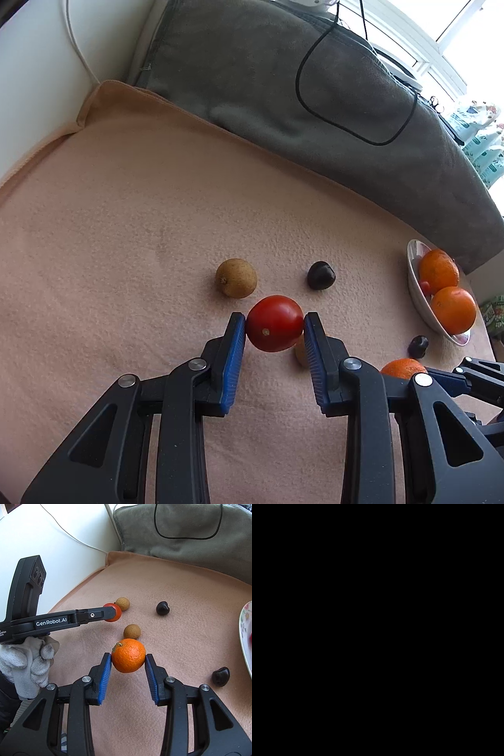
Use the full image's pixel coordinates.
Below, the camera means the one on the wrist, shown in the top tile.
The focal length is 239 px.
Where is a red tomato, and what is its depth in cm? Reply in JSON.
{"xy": [274, 327], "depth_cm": 11.5}
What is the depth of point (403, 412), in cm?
6.4
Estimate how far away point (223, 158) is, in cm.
24.8
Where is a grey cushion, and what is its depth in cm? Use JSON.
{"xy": [247, 77], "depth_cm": 22.5}
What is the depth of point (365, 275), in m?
0.253
